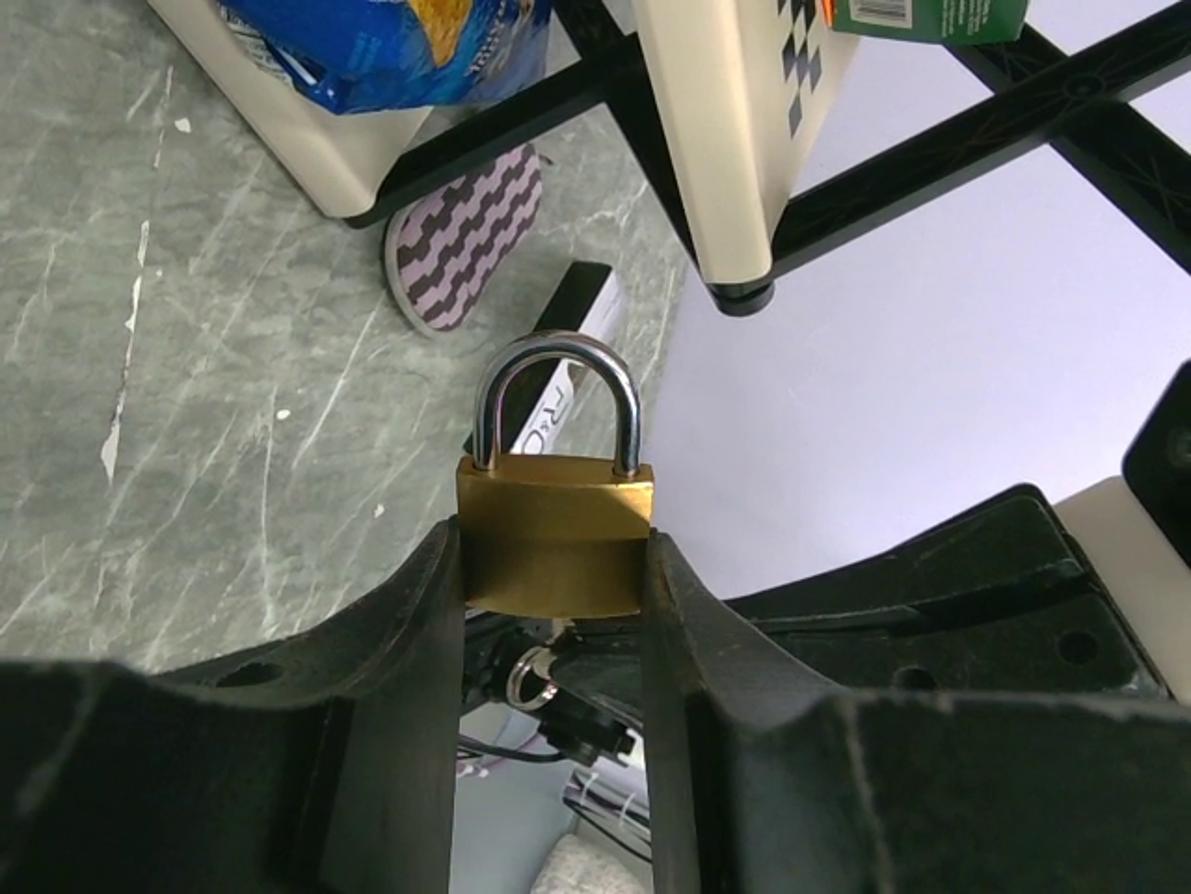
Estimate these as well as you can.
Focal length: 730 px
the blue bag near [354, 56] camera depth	24 cm
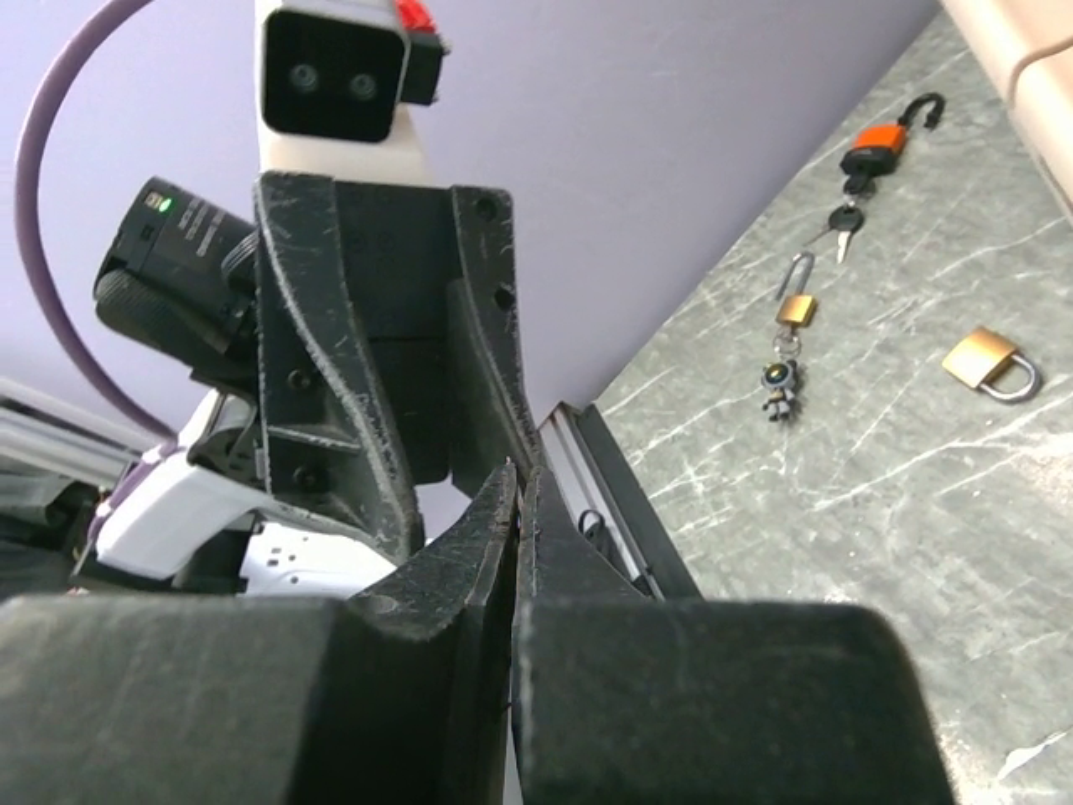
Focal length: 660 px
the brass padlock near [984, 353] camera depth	45 cm
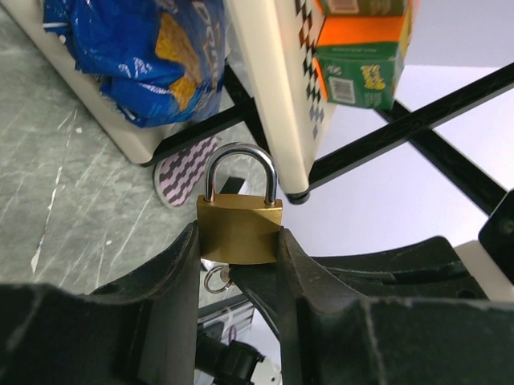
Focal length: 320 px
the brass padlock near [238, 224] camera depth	14 cm
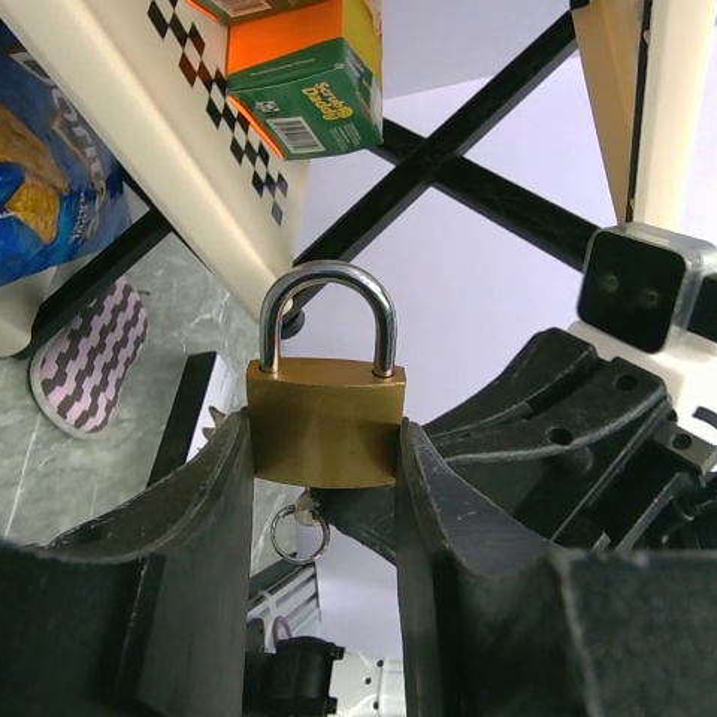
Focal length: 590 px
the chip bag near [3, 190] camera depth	29 cm
